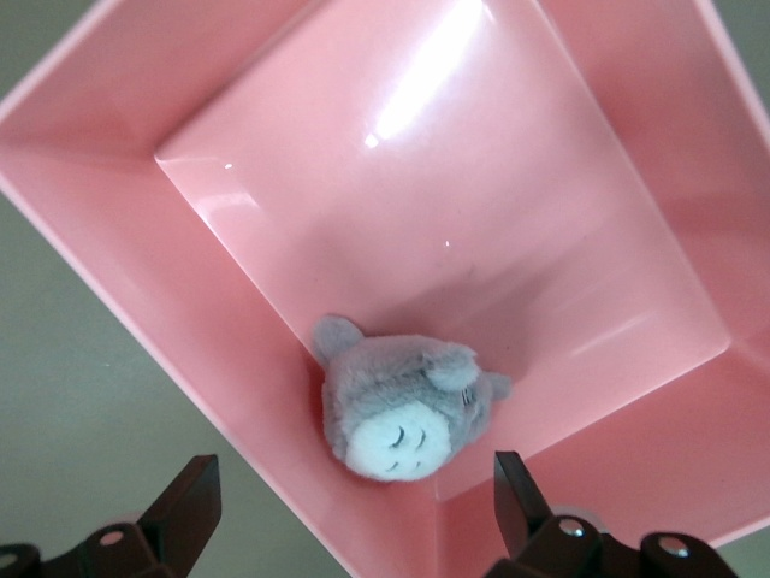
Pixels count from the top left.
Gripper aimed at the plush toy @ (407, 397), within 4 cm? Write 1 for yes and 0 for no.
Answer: 1
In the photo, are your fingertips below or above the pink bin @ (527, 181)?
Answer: below
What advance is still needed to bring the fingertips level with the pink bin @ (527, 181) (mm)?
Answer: 107 mm
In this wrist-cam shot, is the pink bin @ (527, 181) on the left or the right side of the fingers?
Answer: right
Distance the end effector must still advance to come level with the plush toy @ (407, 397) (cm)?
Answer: 6.0 cm
